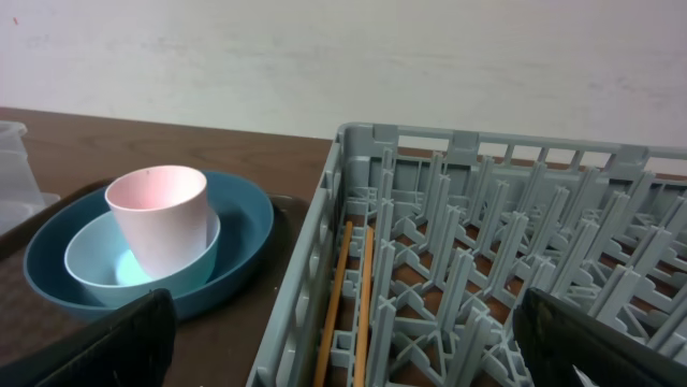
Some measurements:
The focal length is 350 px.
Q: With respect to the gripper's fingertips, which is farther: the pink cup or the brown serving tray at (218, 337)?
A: The pink cup
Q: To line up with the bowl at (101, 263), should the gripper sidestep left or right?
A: Left
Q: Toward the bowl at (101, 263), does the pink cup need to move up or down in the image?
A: Down
